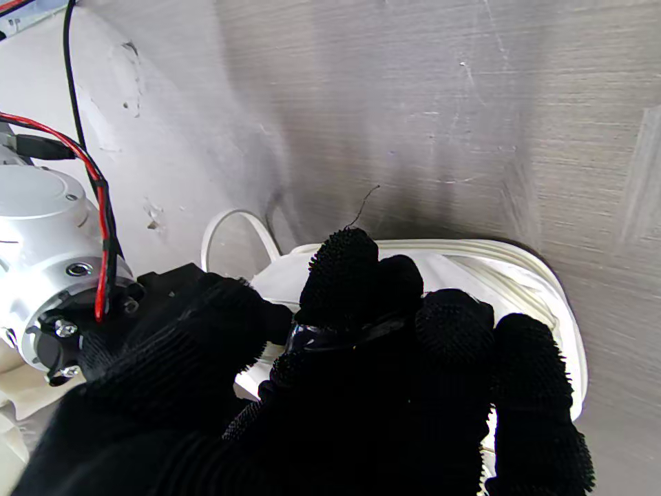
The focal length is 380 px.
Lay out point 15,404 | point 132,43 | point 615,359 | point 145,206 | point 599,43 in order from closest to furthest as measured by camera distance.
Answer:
1. point 599,43
2. point 615,359
3. point 132,43
4. point 145,206
5. point 15,404

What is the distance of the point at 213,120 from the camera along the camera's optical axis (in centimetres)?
33.2

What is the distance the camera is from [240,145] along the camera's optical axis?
1.072 ft

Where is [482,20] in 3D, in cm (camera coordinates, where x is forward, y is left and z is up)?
(16.7, -6.5, 9.8)

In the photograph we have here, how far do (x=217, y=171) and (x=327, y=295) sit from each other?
301mm

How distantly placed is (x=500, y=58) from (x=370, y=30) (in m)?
0.07

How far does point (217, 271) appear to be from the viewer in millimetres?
468

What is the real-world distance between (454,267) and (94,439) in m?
0.19

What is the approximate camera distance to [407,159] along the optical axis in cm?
22.8

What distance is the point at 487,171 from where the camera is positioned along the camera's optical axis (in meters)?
0.20

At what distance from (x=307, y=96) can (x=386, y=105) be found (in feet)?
0.20

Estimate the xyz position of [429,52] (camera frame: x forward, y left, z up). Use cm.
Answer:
(18.8, -4.8, 9.5)

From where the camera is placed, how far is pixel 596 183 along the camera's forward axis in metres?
0.17

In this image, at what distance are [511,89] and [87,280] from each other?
0.25m

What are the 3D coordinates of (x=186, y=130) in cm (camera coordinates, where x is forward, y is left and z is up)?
(36.9, 14.0, 11.4)

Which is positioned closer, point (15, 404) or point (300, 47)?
point (300, 47)

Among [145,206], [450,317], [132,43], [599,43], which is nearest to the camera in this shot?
[450,317]

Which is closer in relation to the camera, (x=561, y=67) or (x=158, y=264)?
(x=561, y=67)

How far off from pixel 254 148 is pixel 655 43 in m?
0.26

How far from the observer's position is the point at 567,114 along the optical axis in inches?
6.49

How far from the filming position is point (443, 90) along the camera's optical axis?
0.635ft

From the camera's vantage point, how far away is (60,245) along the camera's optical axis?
0.23 m
